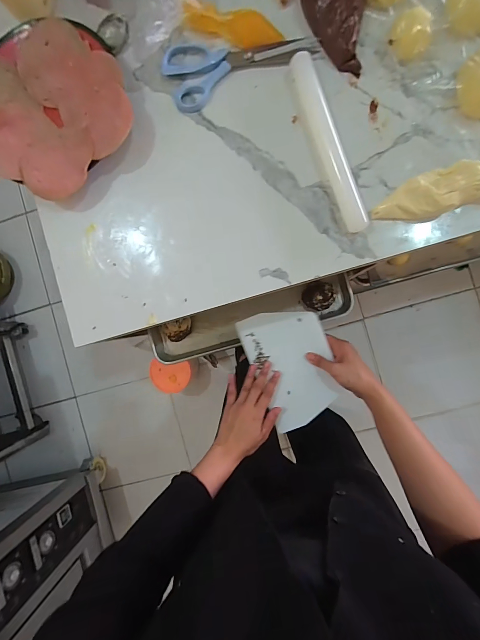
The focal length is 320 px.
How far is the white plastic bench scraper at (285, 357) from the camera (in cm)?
51.6
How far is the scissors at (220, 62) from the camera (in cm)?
40.5
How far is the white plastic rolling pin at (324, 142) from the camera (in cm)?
39.2
